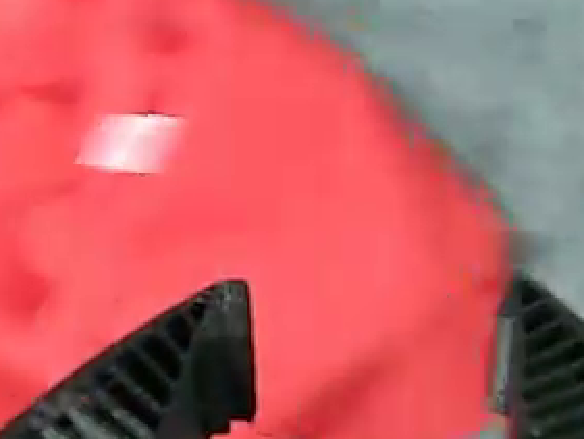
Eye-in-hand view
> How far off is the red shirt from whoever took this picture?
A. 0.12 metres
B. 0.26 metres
B. 0.26 metres
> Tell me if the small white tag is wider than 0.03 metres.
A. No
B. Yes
A. No
